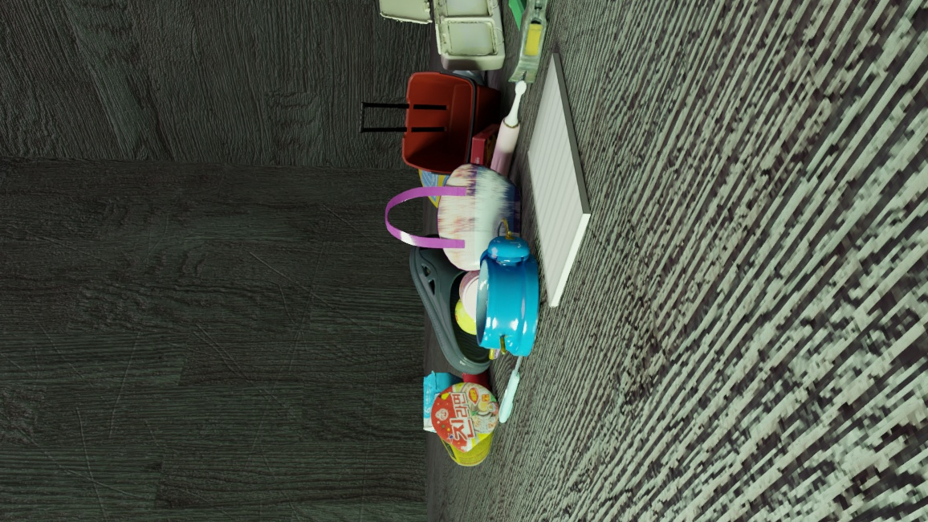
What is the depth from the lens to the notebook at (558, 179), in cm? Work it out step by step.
Edges: (556, 54), (551, 307)
Real size across the line of sight ≈ 24.9 cm
Size in pixels = √((556 − 551)² + (307 − 54)²) = 253 px
Focal length ≈ 740 px
Depth = focal length × real size ÷ size in pixels = 740 × 24.9 ÷ 253 = 72.8 cm
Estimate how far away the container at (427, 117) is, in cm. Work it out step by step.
Edges: (361, 122), (496, 122)
Real size across the line of sight ≈ 19.6 cm
Size in pixels = 496 − 361 = 135 px
Depth = focal length × real size ÷ size in pixels = 740 × 19.6 ÷ 135 = 107.4 cm
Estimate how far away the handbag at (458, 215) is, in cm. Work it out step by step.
Edges: (391, 197), (489, 244)
Real size across the line of sight ≈ 13.9 cm
Size in pixels = √((489 − 391)² + (244 − 197)²) = 109 px
Depth = focal length × real size ÷ size in pixels = 740 × 13.9 ÷ 109 = 94.4 cm
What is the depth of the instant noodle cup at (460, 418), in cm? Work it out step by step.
Edges: (464, 381), (463, 466)
Real size across the line of sight ≈ 12.8 cm
Size in pixels = √((464 − 463)² + (466 − 381)²) = 85 px
Depth = focal length × real size ÷ size in pixels = 740 × 12.8 ÷ 85 = 111.4 cm
